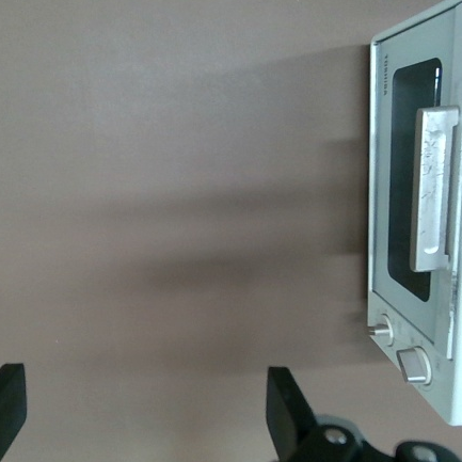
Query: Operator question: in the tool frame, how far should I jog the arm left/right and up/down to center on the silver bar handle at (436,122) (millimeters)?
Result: 206 right / 111 up
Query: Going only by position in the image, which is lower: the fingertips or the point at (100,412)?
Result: The point at (100,412).
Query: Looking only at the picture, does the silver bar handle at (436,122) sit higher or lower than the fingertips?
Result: Higher.
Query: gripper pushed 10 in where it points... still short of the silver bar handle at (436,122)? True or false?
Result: False.
